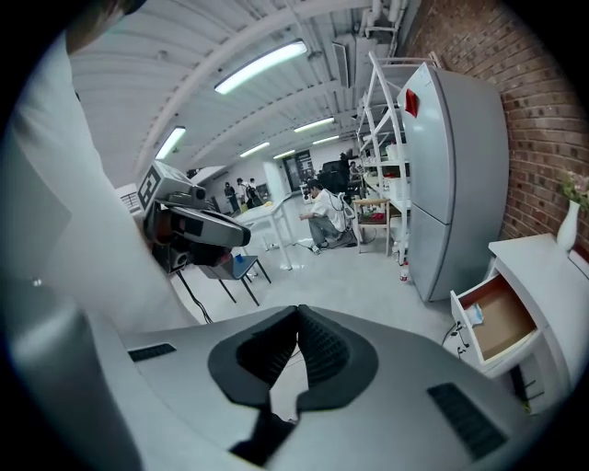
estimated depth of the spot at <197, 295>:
180.6 cm
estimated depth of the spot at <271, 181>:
490.5 cm
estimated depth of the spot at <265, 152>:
505.3 cm
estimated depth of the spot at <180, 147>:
302.0 cm
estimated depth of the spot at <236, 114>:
275.6 cm
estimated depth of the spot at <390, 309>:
96.8 cm
